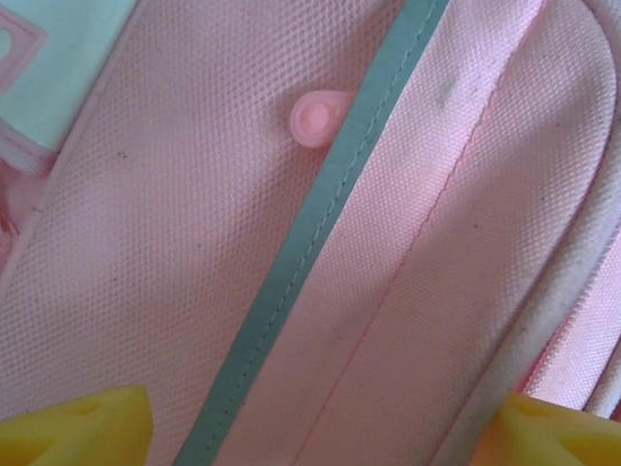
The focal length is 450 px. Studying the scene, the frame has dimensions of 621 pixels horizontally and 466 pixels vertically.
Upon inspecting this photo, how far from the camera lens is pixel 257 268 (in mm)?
125

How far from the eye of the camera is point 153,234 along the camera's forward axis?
127 mm

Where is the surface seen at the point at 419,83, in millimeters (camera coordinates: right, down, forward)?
(27, -37, 111)

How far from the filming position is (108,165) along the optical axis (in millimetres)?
133

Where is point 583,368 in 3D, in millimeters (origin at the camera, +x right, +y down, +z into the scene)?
(68, 34, 111)

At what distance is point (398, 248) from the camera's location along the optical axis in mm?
114

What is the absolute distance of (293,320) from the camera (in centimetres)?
11.5

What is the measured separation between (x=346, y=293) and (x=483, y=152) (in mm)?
48

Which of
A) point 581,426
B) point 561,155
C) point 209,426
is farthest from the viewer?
point 209,426

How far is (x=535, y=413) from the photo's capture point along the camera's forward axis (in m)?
0.077

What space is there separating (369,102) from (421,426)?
78 mm

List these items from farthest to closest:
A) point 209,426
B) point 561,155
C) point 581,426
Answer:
point 209,426 > point 561,155 > point 581,426

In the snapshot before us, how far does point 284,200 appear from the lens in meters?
0.123

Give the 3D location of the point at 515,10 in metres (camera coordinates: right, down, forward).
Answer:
(0.049, -0.053, 0.109)

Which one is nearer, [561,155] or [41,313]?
[561,155]

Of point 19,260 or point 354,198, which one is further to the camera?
point 19,260

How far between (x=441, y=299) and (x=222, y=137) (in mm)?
71

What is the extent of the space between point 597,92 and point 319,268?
0.241ft

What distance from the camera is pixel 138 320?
129mm

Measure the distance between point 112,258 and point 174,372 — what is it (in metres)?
0.038

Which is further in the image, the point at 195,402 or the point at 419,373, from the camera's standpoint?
the point at 195,402

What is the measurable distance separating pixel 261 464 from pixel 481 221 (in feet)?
0.275

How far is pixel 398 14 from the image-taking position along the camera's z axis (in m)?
0.114
